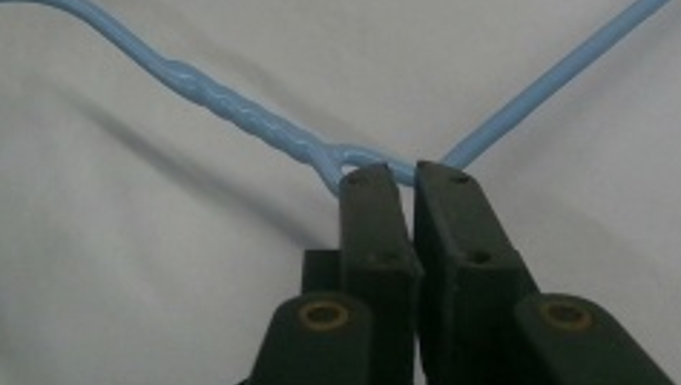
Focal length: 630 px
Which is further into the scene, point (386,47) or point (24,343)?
Point (386,47).
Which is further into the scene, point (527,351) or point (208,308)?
Point (208,308).
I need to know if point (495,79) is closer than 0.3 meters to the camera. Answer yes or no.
Yes.
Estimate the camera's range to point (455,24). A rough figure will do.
Around 0.16 meters.
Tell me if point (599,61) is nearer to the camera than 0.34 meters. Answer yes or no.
Yes.
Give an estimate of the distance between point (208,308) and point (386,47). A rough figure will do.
Around 0.08 meters.
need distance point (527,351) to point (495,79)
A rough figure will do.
Around 0.10 meters.
